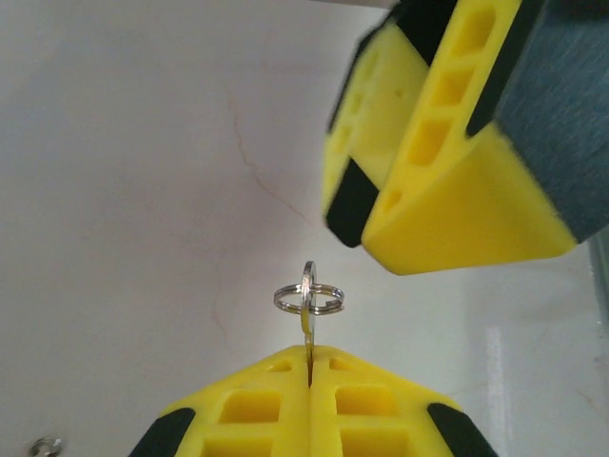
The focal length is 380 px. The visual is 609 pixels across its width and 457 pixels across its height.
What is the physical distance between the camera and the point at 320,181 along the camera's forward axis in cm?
32.6

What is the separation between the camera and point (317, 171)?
33.1 centimetres

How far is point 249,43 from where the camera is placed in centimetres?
43.0

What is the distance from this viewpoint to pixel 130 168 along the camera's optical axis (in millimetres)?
338

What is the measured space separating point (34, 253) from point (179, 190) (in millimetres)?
122

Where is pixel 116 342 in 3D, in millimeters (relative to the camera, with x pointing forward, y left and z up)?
(258, 131, -79)

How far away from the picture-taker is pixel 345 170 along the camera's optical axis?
11.1cm

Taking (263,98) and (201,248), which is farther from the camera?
(263,98)

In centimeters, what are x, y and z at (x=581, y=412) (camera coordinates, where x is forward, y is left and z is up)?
(23.1, -17.2, -11.5)

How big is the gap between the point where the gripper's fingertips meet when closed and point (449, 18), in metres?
0.109

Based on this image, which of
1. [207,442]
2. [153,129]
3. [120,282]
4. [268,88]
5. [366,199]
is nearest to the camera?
[207,442]

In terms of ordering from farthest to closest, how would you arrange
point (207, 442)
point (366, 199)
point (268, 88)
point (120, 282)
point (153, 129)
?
point (268, 88), point (153, 129), point (120, 282), point (366, 199), point (207, 442)

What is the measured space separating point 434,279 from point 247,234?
147 millimetres

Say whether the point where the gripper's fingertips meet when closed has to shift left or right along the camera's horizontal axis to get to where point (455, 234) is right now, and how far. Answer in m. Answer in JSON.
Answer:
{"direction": "right", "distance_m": 0.030}

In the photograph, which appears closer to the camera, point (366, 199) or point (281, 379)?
point (281, 379)

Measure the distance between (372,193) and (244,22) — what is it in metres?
0.426

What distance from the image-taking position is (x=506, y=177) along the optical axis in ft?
0.218

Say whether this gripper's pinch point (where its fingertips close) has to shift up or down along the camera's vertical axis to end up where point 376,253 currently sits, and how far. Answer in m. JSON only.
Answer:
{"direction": "up", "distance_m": 0.029}

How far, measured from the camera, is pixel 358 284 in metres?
0.276

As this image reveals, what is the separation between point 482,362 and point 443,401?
212 mm

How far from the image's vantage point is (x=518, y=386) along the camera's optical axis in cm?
23.9

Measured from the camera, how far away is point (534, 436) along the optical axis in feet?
0.737

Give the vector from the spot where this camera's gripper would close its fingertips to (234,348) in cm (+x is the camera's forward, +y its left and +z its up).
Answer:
(16.1, 4.9, -4.7)

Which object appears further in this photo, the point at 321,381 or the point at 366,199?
the point at 366,199

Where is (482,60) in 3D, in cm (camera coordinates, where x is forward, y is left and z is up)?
(7.0, -3.4, 3.2)

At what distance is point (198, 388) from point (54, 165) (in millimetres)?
250

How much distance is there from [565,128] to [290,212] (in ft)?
0.820
